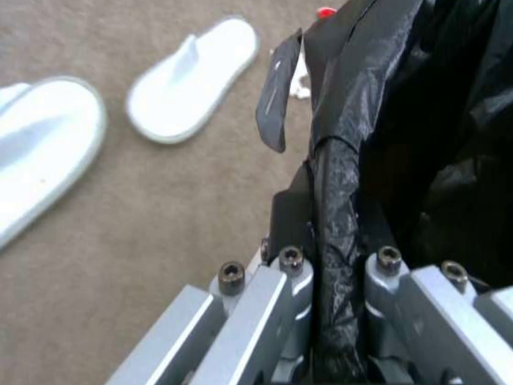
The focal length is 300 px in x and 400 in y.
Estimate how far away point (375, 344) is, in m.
0.093
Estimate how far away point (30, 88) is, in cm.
36.9
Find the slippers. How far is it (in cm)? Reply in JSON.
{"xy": [189, 81], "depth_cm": 45.8}
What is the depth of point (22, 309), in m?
0.322
